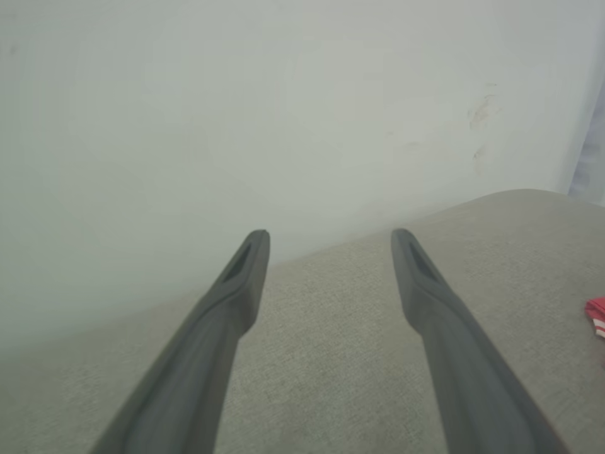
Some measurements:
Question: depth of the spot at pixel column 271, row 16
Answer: 40.2 centimeters

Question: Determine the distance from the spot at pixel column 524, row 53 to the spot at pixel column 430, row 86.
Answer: 26.6 centimeters

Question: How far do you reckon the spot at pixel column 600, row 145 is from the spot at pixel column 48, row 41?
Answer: 118.6 centimeters

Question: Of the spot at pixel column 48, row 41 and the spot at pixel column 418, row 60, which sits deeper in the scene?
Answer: the spot at pixel column 418, row 60

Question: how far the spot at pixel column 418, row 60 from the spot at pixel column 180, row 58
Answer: 37.9 centimeters

